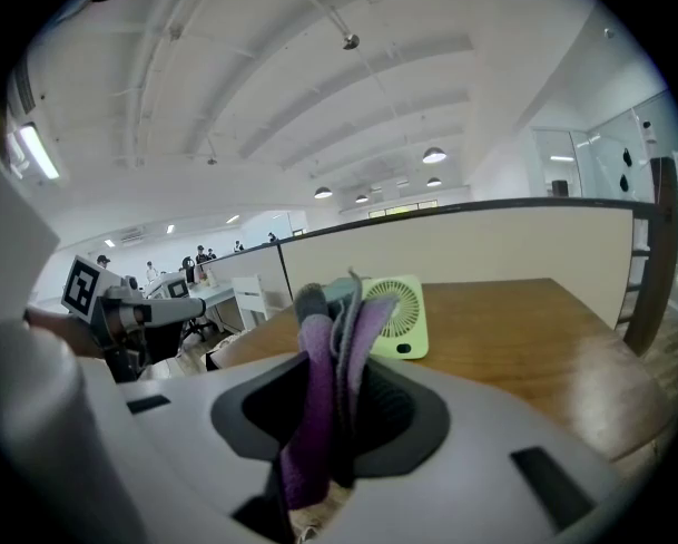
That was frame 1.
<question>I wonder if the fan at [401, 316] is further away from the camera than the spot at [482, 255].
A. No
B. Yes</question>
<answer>A.</answer>
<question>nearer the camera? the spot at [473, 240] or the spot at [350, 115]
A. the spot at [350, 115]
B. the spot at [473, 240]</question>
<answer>B.</answer>
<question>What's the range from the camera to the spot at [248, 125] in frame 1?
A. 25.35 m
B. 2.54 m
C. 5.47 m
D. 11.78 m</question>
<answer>B.</answer>
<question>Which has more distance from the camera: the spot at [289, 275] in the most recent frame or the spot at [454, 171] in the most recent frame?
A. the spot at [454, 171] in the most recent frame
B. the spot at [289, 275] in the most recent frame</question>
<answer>A.</answer>
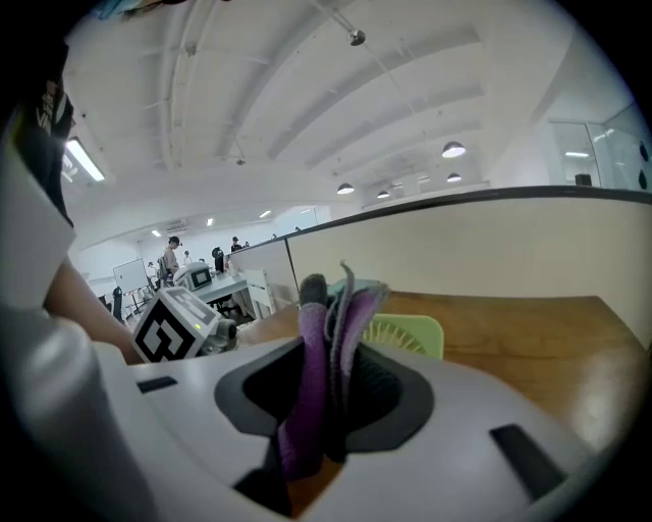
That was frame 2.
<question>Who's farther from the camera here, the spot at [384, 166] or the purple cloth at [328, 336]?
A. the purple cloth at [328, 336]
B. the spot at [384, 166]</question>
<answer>B.</answer>
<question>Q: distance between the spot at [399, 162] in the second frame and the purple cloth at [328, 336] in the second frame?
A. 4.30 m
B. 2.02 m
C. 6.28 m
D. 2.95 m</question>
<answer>C.</answer>
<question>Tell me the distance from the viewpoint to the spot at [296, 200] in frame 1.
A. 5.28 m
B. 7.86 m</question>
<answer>A.</answer>
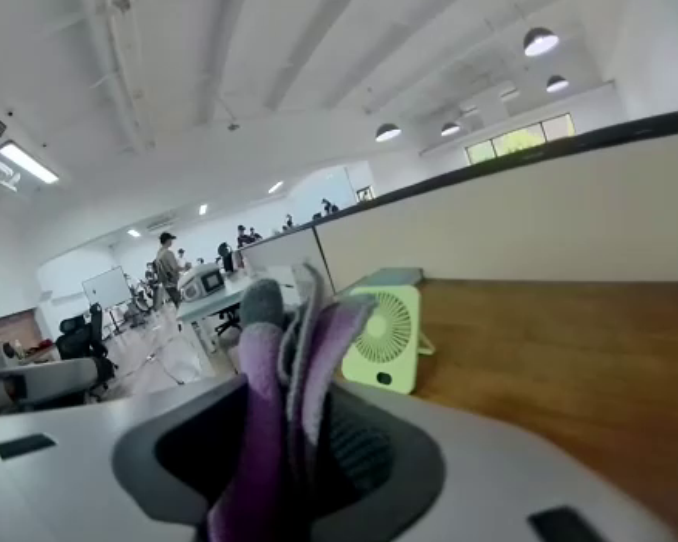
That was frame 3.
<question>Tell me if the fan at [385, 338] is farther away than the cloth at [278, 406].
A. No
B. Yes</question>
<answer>B.</answer>
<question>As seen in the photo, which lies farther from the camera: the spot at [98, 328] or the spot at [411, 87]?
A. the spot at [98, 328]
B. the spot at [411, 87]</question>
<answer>B.</answer>
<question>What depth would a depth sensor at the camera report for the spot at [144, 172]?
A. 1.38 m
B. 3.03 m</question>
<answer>B.</answer>
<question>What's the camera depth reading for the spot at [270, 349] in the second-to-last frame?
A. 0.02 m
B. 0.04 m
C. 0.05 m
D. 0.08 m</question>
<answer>D.</answer>
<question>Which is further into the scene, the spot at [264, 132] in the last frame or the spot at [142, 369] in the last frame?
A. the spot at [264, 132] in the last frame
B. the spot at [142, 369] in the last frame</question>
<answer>A.</answer>
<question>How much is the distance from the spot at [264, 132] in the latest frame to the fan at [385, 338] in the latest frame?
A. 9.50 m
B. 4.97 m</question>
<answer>B.</answer>
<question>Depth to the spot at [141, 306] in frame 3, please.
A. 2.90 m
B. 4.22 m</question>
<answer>B.</answer>
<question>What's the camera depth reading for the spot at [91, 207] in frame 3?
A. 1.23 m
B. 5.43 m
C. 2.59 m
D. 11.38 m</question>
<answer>C.</answer>
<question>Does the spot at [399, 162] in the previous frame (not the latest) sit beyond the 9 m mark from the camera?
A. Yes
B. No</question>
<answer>B.</answer>
